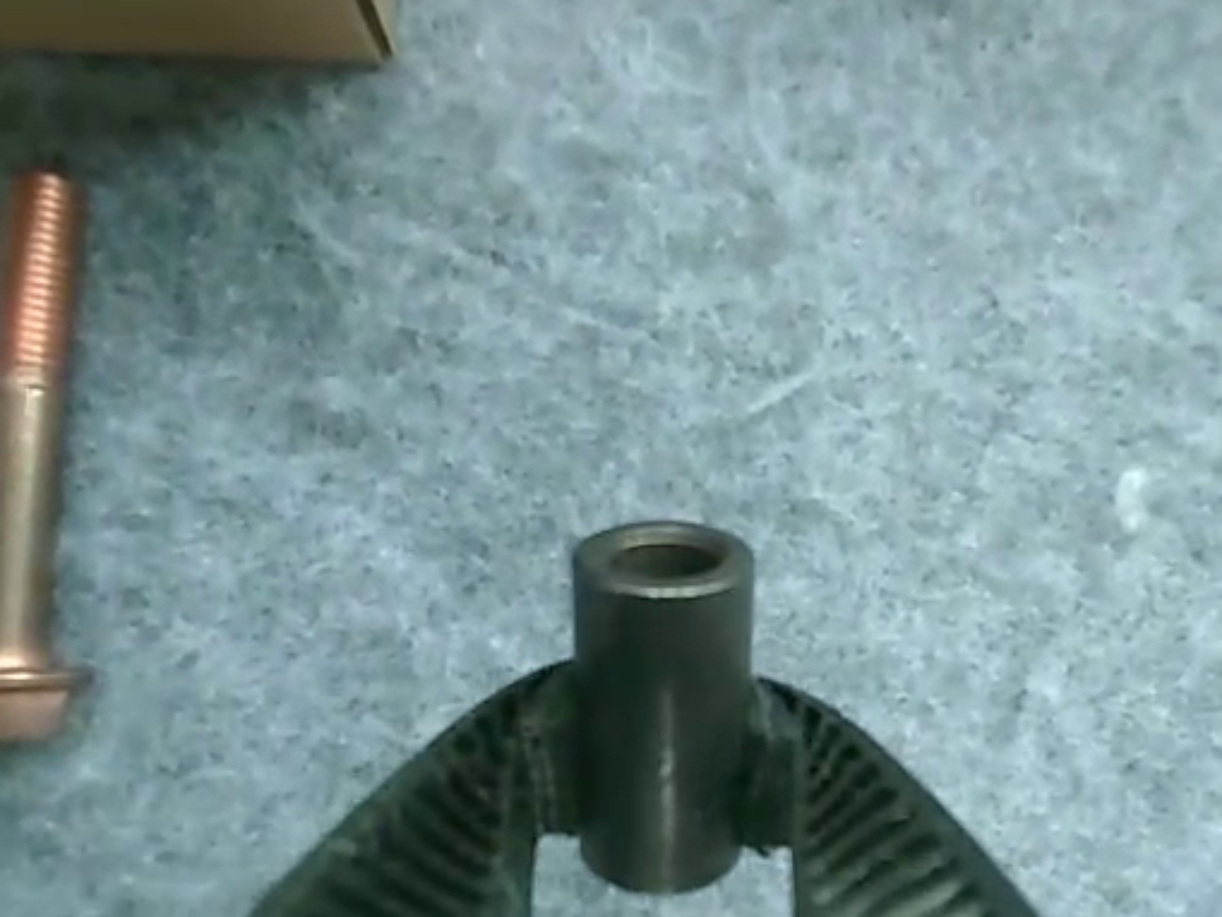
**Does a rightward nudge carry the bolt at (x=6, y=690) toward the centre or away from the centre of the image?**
toward the centre

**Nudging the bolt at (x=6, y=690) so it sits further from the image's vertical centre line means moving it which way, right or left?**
left

